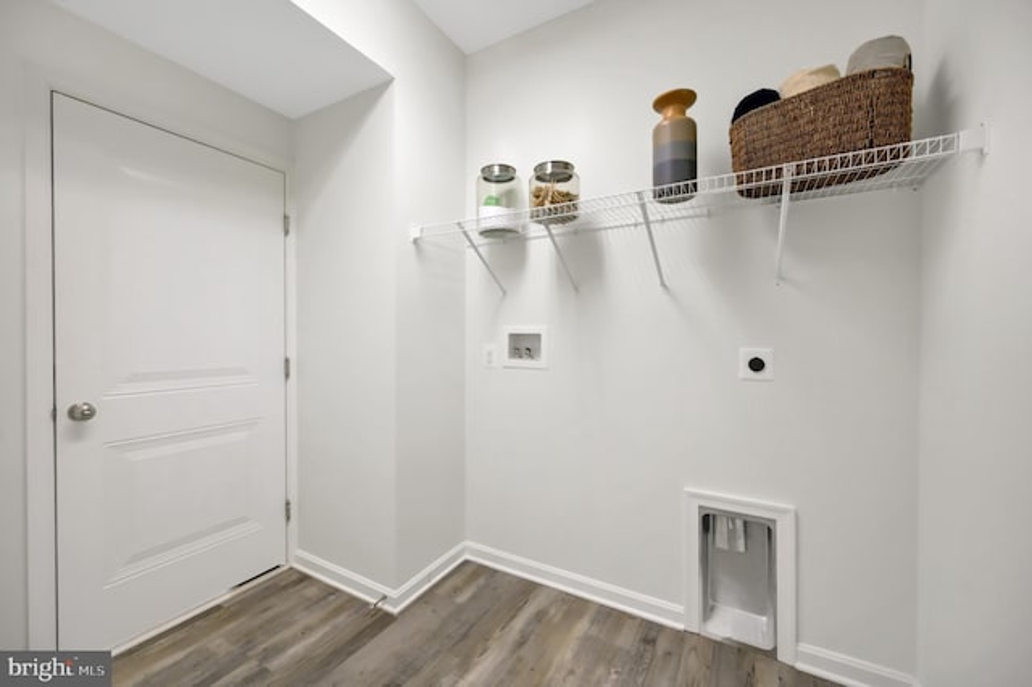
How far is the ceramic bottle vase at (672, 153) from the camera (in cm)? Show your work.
Edge pixels: (675, 88), (674, 203)
Actual span ~ 38.8 cm
Span in pixels = sqrt((675 - 674)**2 + (203 - 88)**2) = 115 px
Focal length ~ 420 px
Distance from the camera = focal length * actual span / span in pixels = 420 * 38.8 / 115 = 141.7 cm
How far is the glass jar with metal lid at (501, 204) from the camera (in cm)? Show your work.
Edge pixels: (499, 163), (498, 236)
Actual span ~ 32.4 cm
Span in pixels = sqrt((499 - 498)**2 + (236 - 163)**2) = 73 px
Distance from the camera = focal length * actual span / span in pixels = 420 * 32.4 / 73 = 186.4 cm
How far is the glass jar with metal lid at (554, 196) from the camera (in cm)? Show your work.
Edge pixels: (554, 159), (554, 224)
Actual span ~ 26.0 cm
Span in pixels = 224 - 159 = 65 px
Distance from the camera = focal length * actual span / span in pixels = 420 * 26.0 / 65 = 168.0 cm
